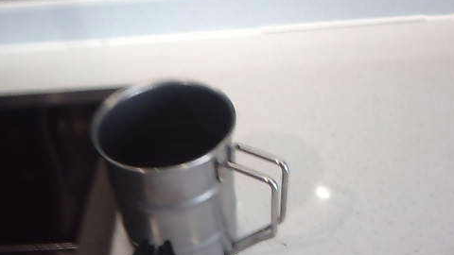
[INFO] the mug max extent: 13 cm
[INFO] distance from camera to the mug: 26 cm
